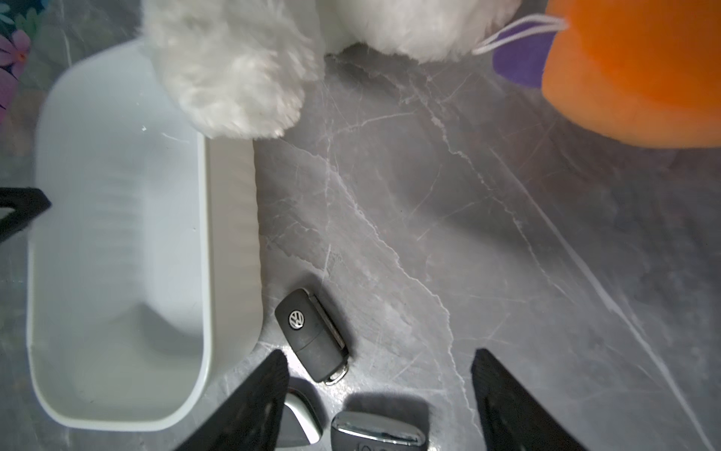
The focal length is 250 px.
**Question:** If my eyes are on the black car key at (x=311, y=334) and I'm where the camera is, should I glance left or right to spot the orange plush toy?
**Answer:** right

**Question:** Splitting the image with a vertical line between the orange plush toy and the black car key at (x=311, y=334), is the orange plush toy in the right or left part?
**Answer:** right

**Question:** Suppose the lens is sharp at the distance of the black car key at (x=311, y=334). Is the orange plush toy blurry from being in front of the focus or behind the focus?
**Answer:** in front of the focus

